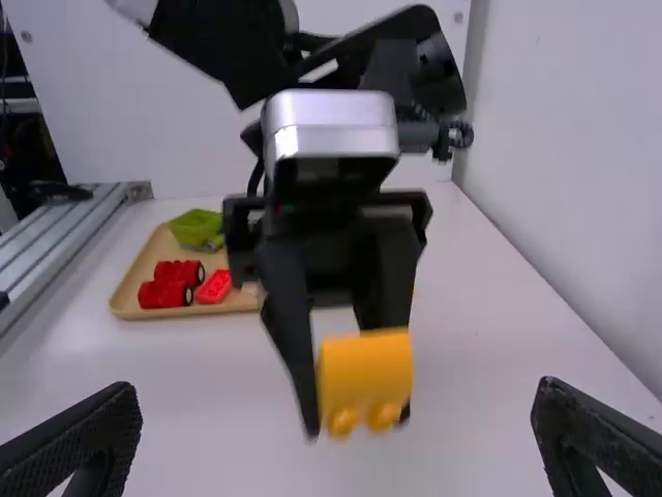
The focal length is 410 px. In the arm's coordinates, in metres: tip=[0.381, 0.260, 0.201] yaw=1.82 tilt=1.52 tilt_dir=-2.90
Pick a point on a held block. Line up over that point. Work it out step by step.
Held block: pixel (364, 376)
Going straight down, the gripper lands: below the picture
Gap right in the picture ≈ 0.010 m
Gap up in the picture ≈ 0.037 m
Picture right, in the arm's axes = (cos(yaw), sin(yaw)) = (cos(1.82), sin(1.82)) = (-0.247, 0.969)
Picture up, in the arm's axes = (-sin(yaw), cos(yaw)) = (-0.969, -0.247)
Move = gap right · picture right + gap up · picture up = 0.010 · (-0.247, 0.969) + 0.037 · (-0.969, -0.247) = (-0.038, 0.001) m
Goal = tip + move = (0.381, 0.260) + (-0.038, 0.001) = (0.343, 0.261) m
Length of the move = √((-0.038)² + 0.001²) = 0.038 m
Lined up before the move (within 0.02 m)? 0.038 ≥ 0.02, so no
